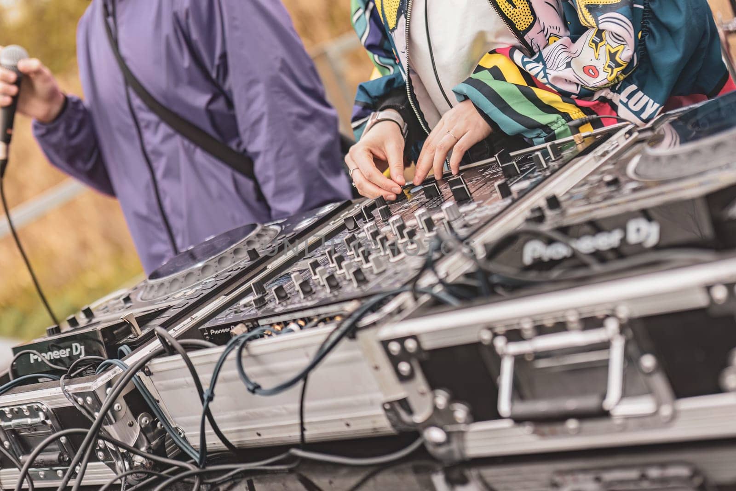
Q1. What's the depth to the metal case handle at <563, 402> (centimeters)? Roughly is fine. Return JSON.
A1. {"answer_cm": 80}

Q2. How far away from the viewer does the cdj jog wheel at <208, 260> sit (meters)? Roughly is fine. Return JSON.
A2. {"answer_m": 1.40}

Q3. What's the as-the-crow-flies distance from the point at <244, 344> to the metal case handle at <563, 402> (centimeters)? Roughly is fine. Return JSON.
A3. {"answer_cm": 31}

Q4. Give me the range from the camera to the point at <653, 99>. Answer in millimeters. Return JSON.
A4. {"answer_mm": 1292}

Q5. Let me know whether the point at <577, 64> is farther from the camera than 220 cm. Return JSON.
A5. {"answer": false}

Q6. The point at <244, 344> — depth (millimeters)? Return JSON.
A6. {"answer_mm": 970}

